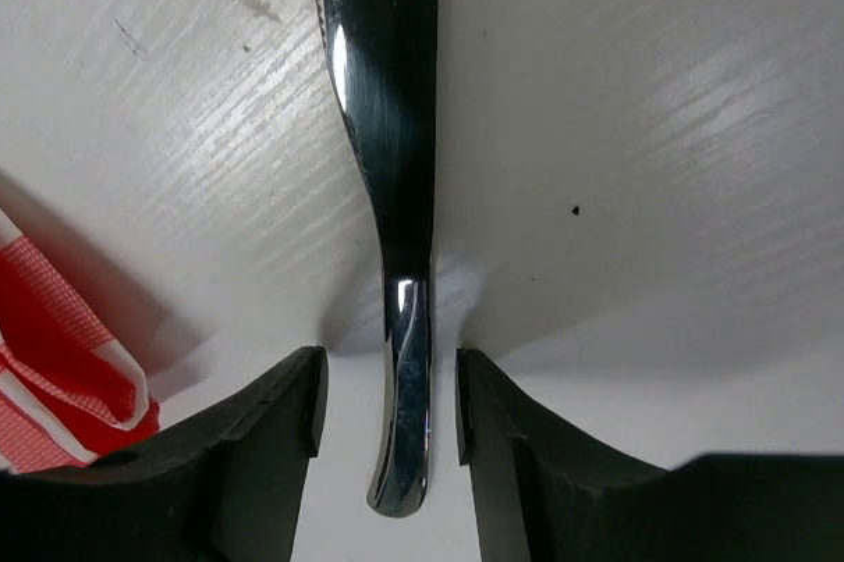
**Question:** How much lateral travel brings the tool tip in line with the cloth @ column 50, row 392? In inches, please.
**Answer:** Measured left/right from the fingertips, the cloth @ column 50, row 392 sits 3.4 in left.

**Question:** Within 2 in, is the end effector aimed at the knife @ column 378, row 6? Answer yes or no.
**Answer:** No

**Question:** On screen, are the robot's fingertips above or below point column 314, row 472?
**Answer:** In the photo, the robot's fingertips are above point column 314, row 472.

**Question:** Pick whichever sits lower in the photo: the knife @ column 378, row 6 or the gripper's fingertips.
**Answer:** In the photo, the gripper's fingertips appear lower than the knife @ column 378, row 6.

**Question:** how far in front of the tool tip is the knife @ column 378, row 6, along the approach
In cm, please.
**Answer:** Along the tool axis, the knife @ column 378, row 6 sits beyond the tool tip by 1.7 cm.

